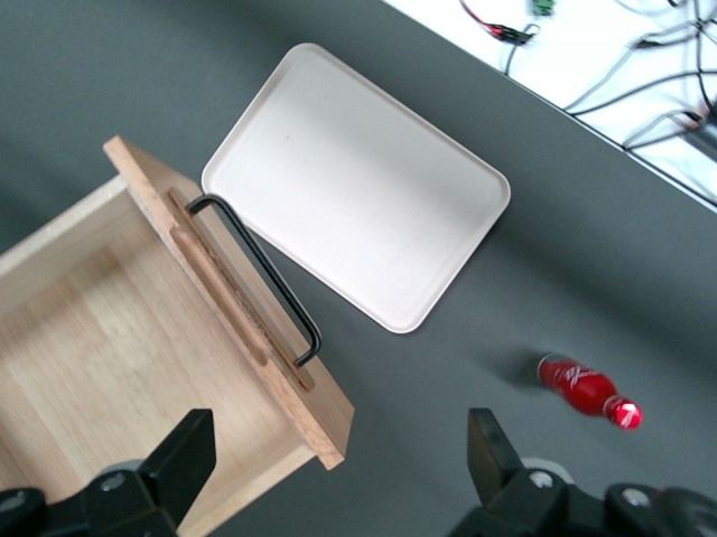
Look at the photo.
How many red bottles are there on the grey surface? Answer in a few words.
Just one bottle
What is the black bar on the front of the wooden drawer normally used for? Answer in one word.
Pulling
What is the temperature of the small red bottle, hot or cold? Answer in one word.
Unknown
Distance of the surface at (631, 293) from the lens (centimeters)? Format: JSON
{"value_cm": 60.4}
